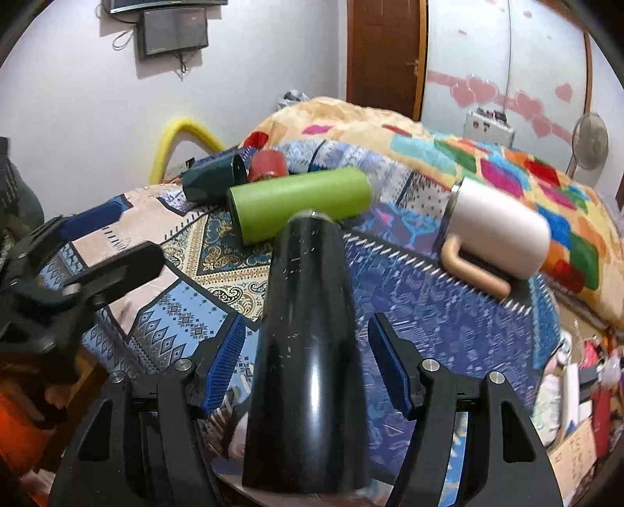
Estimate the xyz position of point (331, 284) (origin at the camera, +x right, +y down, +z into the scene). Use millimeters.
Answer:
(17, 16, 153)

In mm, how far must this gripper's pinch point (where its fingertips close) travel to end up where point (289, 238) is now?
77

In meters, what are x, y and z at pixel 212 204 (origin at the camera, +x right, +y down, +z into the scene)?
(-0.140, -0.083, 0.342)

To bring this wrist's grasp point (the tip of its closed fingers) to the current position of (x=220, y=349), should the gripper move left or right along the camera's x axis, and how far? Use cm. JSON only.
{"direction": "left", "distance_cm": 3.4}

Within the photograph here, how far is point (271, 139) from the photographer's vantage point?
2.321ft

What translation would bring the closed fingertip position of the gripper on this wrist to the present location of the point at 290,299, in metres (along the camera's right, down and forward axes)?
(-0.009, -0.013, 0.011)

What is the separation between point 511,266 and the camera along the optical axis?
0.20 m

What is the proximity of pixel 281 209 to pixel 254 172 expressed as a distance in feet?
0.33

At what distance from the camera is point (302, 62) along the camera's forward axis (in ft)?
5.31

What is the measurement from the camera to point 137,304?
20.3cm

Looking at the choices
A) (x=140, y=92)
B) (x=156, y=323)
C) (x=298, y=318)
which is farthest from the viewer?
(x=140, y=92)

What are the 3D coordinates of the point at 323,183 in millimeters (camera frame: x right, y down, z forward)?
(21, -85, 262)

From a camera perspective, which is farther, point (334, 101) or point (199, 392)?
point (334, 101)

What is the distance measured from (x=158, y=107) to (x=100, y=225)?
4.053 feet

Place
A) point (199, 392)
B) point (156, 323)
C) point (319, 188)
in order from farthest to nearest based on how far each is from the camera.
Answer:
point (319, 188)
point (156, 323)
point (199, 392)

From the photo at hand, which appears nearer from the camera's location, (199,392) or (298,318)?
(199,392)

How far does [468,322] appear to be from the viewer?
0.18 meters

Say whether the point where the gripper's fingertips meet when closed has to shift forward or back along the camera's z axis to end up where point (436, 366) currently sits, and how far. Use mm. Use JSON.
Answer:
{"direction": "back", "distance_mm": 58}

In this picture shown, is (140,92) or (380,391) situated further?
(140,92)

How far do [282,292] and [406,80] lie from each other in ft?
9.00

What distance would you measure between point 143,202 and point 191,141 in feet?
3.61

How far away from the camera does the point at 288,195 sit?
0.25 metres

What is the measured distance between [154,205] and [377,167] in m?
0.46

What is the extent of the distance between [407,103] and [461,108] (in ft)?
2.68

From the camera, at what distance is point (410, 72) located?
5.749 ft

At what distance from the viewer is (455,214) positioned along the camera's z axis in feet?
0.73

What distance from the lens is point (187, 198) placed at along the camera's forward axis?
0.32m
